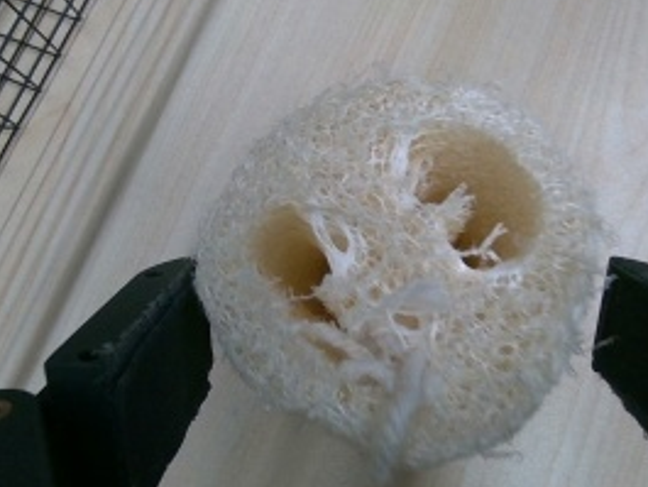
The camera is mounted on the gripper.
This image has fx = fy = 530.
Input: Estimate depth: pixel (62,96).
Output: 0.171 m.
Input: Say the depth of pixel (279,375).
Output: 0.073 m.
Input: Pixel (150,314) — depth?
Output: 0.079 m.
